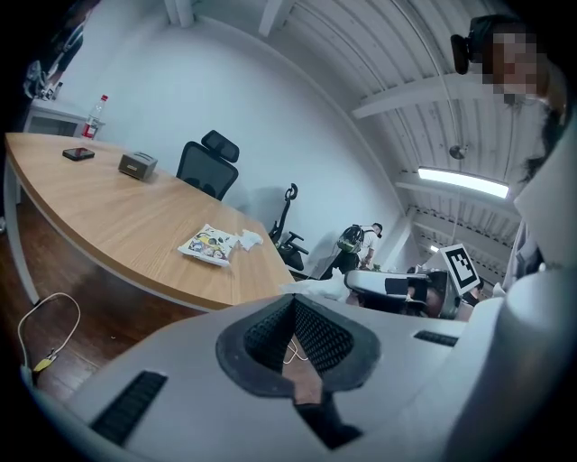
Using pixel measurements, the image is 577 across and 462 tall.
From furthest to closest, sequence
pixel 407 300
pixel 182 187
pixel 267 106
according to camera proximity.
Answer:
pixel 267 106 > pixel 182 187 > pixel 407 300

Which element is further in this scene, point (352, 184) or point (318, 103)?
point (352, 184)

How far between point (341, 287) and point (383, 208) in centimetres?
343.4

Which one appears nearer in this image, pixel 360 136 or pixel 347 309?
pixel 347 309

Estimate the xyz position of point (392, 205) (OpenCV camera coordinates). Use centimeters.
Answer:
(255.5, -59.7, 290.3)

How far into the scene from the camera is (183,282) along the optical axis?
0.192 metres

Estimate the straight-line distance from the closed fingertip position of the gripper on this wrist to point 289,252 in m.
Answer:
1.348

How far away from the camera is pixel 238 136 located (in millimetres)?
1349

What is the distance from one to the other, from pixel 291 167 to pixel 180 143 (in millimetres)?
1383

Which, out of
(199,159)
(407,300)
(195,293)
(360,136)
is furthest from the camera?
(360,136)

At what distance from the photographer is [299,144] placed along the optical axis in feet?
5.413

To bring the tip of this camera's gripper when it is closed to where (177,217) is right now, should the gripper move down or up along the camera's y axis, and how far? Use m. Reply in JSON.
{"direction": "up", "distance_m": 0.091}

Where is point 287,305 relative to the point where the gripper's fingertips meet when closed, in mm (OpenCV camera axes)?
(-10, 4, -16)

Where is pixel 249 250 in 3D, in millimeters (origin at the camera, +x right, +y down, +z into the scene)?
(-148, 77, 478)

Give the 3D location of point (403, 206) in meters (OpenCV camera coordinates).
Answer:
(3.106, -0.632, 3.077)

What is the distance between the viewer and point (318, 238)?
2.373 metres

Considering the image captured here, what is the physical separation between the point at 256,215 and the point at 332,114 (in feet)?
6.114

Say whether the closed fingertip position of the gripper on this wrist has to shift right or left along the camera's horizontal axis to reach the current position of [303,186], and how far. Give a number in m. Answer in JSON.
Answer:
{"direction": "right", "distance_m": 0.183}

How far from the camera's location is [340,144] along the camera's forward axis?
185.4cm

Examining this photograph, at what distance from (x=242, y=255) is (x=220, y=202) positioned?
0.585 metres

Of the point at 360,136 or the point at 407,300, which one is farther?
the point at 360,136

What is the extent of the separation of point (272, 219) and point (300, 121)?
140.5 centimetres

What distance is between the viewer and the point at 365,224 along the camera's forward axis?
8.922 ft

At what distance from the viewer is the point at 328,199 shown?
2152mm

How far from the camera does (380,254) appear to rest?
3.346 m

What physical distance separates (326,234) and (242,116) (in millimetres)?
2174

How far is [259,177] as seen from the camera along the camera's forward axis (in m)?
1.632
